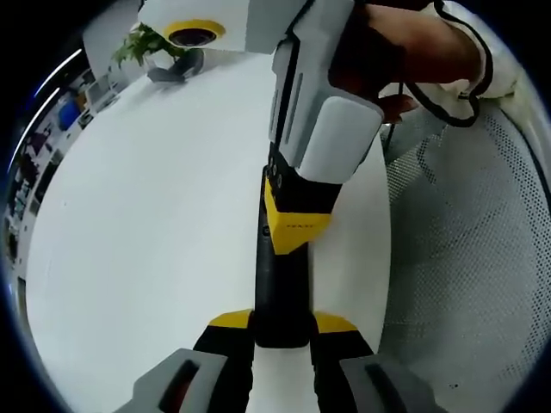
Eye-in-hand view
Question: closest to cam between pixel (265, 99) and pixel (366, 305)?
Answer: Pixel (366, 305)

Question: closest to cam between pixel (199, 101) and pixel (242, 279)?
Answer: Pixel (242, 279)

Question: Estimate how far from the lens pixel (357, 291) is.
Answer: Approx. 0.132 m

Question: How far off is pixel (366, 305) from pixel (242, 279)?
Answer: Approx. 0.104 m

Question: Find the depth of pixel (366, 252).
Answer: Approx. 0.145 m

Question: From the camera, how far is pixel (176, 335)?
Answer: Approx. 0.114 m

